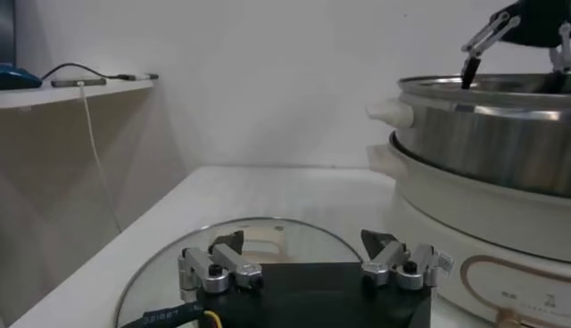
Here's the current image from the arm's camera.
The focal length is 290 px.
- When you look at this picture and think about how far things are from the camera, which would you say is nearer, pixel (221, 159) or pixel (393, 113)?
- The nearer one is pixel (393, 113).
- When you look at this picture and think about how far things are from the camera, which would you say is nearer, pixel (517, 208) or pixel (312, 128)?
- The nearer one is pixel (517, 208).
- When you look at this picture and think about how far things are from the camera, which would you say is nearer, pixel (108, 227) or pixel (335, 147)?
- The nearer one is pixel (335, 147).
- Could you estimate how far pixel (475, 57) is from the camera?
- Its depth is about 32.7 cm.
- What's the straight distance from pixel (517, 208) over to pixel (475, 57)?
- I get 18.4 cm.
